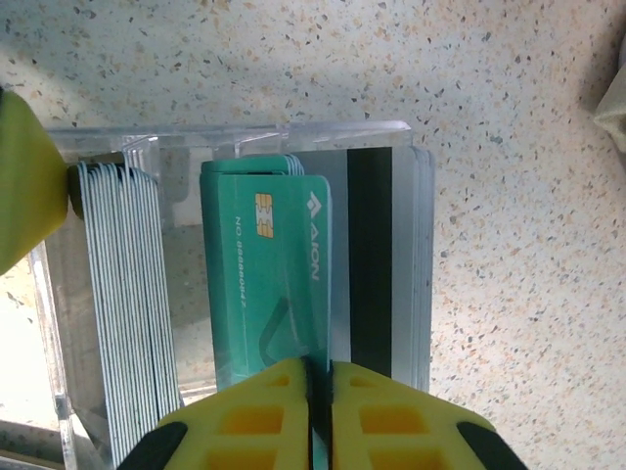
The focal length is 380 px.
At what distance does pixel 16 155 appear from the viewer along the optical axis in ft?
0.23

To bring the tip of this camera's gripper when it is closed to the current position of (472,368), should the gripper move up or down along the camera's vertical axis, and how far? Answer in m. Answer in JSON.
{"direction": "down", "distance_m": 0.036}

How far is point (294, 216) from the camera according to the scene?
84 mm

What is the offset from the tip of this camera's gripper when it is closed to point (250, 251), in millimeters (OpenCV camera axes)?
(-18, -32, 5)

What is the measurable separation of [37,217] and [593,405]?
0.30 metres

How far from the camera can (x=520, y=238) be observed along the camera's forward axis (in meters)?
0.20

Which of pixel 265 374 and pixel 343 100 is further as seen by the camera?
pixel 343 100

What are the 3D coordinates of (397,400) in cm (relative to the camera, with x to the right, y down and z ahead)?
(1.5, 3.0, 7.0)

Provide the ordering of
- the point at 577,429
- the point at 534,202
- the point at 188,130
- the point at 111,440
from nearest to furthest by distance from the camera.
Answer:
the point at 111,440, the point at 188,130, the point at 534,202, the point at 577,429

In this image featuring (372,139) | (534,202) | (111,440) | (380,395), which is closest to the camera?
(380,395)

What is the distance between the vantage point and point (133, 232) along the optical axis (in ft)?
0.31

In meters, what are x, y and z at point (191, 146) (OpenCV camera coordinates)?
(-0.047, -0.036, 0.147)

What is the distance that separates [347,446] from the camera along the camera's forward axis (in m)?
0.06

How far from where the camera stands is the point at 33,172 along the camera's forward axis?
77mm

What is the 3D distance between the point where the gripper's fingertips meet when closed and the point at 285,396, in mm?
23

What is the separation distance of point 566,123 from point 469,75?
64 millimetres

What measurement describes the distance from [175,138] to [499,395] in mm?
214

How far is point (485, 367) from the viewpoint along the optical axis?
0.684 ft

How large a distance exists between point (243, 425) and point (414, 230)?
6.1cm

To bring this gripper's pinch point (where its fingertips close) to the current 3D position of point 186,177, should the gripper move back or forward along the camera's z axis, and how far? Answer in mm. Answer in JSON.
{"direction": "forward", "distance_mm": 55}

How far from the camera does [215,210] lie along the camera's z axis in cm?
11.0

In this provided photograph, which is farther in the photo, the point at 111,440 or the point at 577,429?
the point at 577,429

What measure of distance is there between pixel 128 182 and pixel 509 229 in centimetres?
17.9

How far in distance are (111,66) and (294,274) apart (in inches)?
4.29

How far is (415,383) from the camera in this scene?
4.26 inches

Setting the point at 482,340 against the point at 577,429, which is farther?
the point at 577,429

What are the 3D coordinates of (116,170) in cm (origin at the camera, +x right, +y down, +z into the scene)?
(-4.8, -1.7, 9.3)
